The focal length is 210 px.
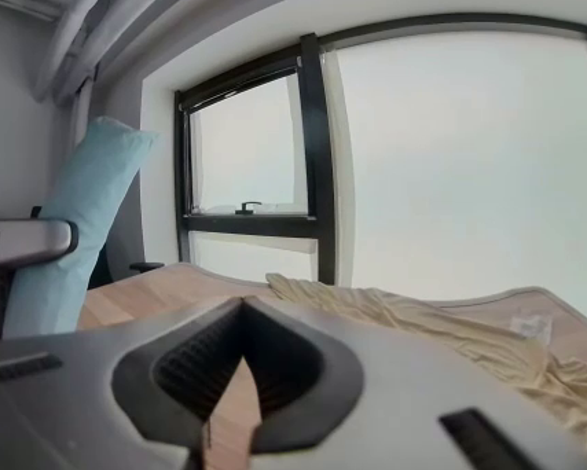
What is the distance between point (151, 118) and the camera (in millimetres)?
893

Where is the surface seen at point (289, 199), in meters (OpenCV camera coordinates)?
(-0.017, -0.173, 1.032)

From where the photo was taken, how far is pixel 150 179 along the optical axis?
0.95 metres

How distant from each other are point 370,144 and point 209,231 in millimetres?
966

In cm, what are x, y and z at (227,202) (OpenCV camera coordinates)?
(-38.0, -18.3, 115.5)

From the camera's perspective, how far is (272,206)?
1.07 m

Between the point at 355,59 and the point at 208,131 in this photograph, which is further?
the point at 208,131

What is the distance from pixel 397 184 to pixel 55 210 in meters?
1.00

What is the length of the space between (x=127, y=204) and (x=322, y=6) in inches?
55.88

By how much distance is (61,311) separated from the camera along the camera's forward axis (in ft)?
0.30

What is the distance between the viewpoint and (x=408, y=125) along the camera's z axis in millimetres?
784

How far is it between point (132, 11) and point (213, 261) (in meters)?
1.47

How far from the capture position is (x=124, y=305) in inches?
18.80

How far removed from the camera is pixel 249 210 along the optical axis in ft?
3.63

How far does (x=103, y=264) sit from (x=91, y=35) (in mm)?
1369

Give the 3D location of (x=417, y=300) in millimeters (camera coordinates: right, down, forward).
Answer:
(343, 186, 564)

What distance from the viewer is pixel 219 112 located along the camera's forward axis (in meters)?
1.04

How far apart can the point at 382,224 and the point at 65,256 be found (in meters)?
0.98

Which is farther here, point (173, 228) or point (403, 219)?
point (173, 228)

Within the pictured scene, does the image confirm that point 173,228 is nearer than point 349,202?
No

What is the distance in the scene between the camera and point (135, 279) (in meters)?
0.66
